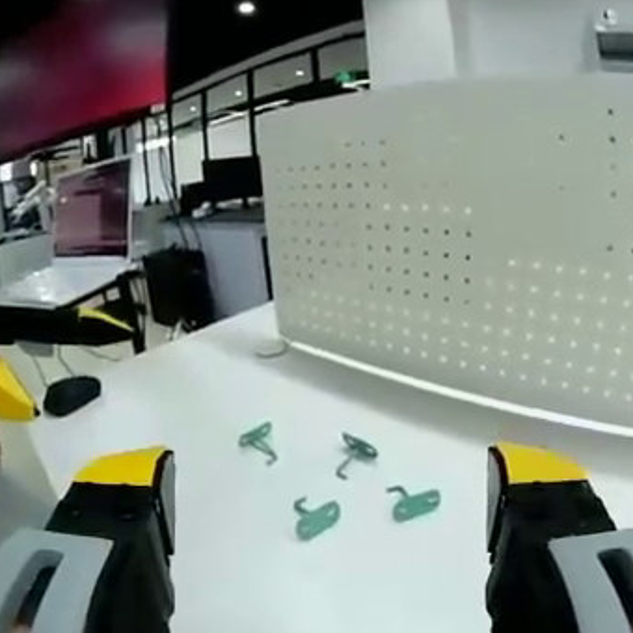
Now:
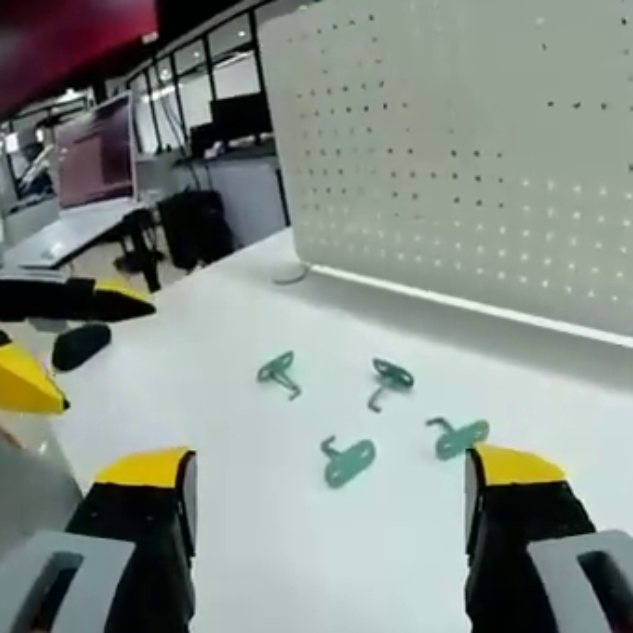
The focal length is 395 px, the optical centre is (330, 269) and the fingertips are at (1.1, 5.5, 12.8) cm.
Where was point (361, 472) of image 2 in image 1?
[327, 529]
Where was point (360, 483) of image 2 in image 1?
[326, 538]
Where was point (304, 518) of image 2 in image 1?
[276, 567]
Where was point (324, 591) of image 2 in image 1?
[293, 625]
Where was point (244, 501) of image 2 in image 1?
[224, 548]
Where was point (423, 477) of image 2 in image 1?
[382, 536]
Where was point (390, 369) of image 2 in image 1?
[357, 442]
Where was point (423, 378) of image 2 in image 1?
[386, 452]
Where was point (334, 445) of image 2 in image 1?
[304, 505]
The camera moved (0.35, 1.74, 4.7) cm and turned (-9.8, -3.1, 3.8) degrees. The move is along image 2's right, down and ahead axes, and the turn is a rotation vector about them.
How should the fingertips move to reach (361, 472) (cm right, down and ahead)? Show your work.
Match in image 1: (327, 529)
Lens distortion: too large to triangulate
Estimated depth ~ 25.9 cm
Right of the camera ~ 2.2 cm
Down from the camera ~ 14.8 cm
From the fingertips = (right, down, depth) - fingertips = (2.2, 14.8, 25.9) - (1.1, 5.5, 12.8) = (1.1, 9.3, 13.1) cm
Between the fingers? no
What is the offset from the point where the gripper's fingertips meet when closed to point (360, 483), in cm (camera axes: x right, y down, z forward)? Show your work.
Match in image 1: (326, 538)
Lens distortion: too large to triangulate
Estimated depth ~ 25.1 cm
Right of the camera ~ 2.1 cm
Down from the camera ~ 15.3 cm
From the fingertips = (right, down, depth) - fingertips = (2.1, 15.3, 25.1) - (1.1, 5.5, 12.8) = (1.0, 9.8, 12.3) cm
Between the fingers? no
